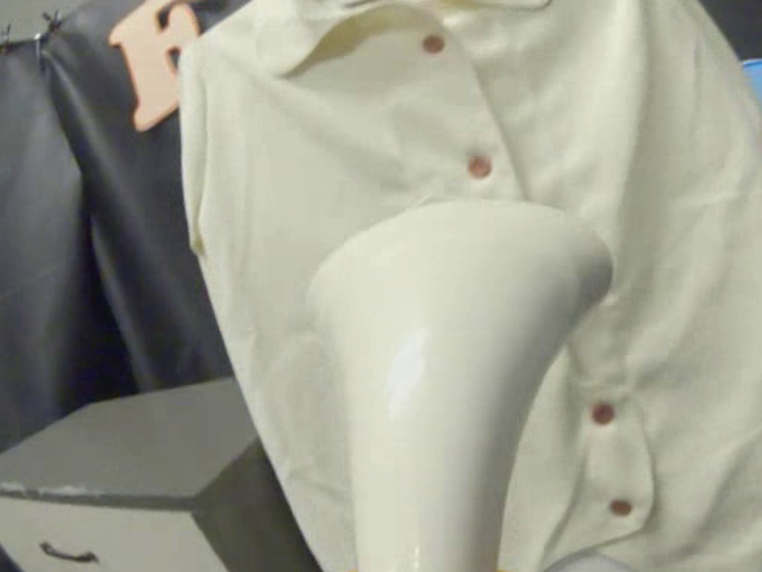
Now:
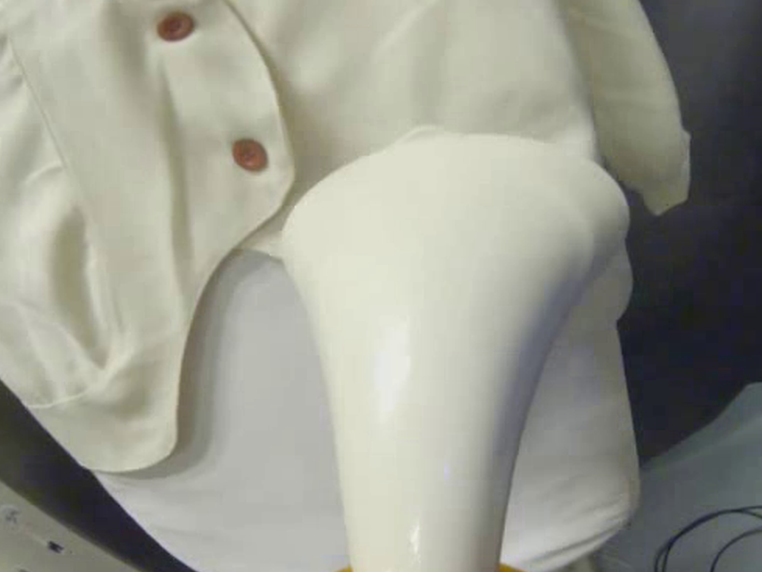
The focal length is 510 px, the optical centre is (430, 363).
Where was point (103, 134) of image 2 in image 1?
[532, 452]
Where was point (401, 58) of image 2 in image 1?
[725, 454]
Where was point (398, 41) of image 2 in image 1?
[728, 443]
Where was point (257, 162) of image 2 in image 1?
[633, 501]
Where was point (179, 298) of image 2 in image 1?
[537, 558]
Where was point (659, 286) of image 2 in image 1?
hidden
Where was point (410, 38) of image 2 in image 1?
[734, 442]
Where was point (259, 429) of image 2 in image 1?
out of view
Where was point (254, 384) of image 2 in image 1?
out of view
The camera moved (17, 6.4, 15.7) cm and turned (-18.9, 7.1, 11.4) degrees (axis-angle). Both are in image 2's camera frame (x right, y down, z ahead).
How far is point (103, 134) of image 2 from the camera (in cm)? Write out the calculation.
In image 1: (532, 452)
Lens distortion: too large to triangulate
Depth ~ 16.9 cm
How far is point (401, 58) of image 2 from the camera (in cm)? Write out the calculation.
In image 1: (725, 454)
Lens distortion: too large to triangulate
Depth ~ 16.2 cm
